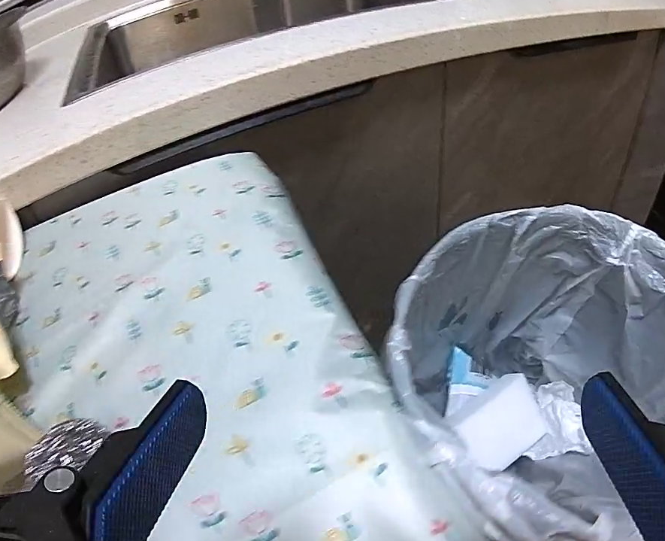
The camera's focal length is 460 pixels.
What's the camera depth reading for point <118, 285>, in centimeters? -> It's roughly 34.1cm from the lens.
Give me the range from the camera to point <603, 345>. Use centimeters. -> Depth: 38.2cm.
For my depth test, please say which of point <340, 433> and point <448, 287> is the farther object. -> Point <448, 287> is further.
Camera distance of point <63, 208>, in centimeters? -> Its depth is about 42.5cm.
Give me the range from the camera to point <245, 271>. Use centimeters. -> Roughly 33.4cm from the viewpoint.
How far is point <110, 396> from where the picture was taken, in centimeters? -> It's 27.5cm away.
